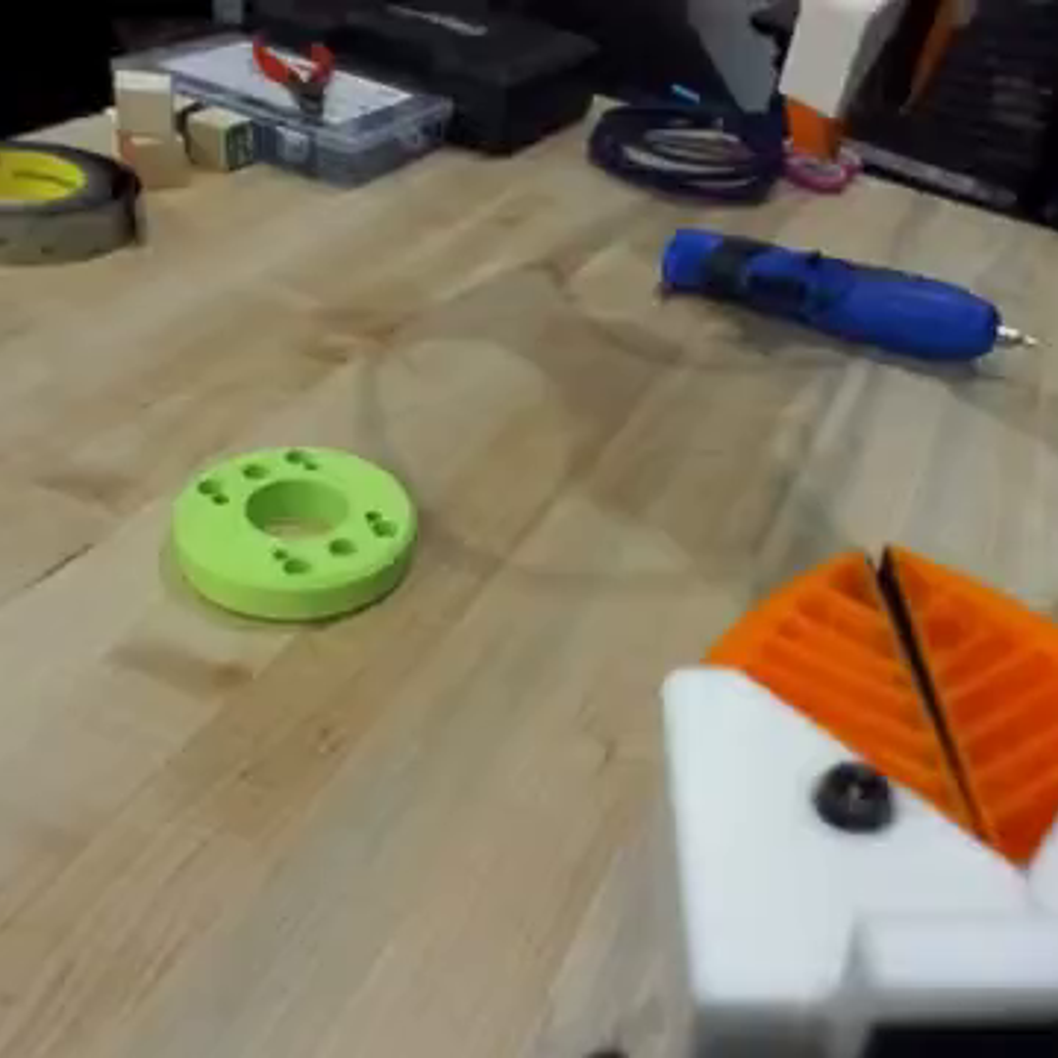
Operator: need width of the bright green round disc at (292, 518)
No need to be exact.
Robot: I'd put it at 0.09m.
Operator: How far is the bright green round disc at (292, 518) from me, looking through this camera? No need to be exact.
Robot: About 0.42m from the camera.
